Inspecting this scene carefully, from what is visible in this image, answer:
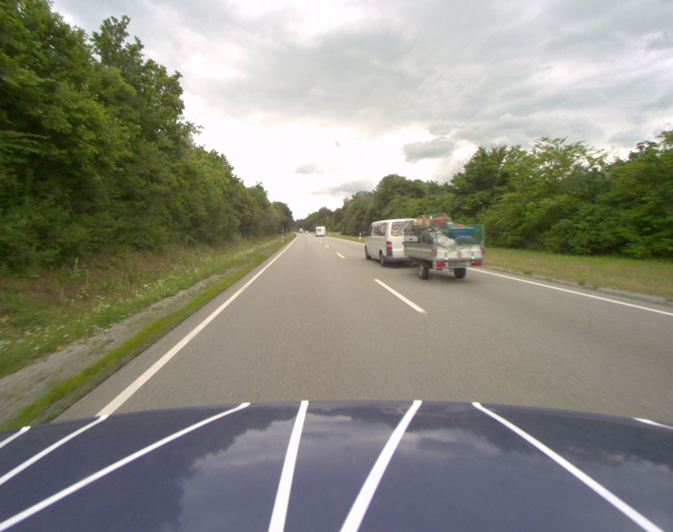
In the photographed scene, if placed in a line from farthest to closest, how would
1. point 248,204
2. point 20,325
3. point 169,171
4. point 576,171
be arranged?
point 248,204 > point 576,171 > point 169,171 > point 20,325

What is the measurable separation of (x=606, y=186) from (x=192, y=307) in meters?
26.9

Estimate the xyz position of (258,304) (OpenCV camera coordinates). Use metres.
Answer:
(-1.87, 0.87, 7.71)

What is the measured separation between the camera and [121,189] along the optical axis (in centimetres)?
1343

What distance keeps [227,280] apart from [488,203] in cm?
3673

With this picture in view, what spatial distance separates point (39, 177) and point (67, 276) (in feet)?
9.42

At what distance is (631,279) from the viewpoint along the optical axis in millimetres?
13457

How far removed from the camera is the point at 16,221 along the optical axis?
7367 mm

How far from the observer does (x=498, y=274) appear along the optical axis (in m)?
7.09

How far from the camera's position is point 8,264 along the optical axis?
7025mm

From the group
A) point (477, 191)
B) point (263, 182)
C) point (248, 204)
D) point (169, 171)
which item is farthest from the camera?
point (263, 182)

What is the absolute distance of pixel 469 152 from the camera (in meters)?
40.5

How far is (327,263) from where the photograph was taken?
16169mm

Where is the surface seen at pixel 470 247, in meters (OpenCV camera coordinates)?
(2.60, -0.40, 6.89)

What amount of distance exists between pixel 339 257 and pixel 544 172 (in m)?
18.6

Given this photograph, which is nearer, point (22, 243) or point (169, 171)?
point (22, 243)

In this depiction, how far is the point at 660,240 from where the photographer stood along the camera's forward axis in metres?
19.8

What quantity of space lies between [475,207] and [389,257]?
3373cm

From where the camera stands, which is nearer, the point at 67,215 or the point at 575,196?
the point at 67,215

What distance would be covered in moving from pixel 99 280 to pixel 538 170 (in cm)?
2991

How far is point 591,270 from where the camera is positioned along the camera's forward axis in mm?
15962

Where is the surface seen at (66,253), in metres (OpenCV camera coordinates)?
(-7.63, -0.35, 8.70)

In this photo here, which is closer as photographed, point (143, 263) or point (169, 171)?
point (143, 263)
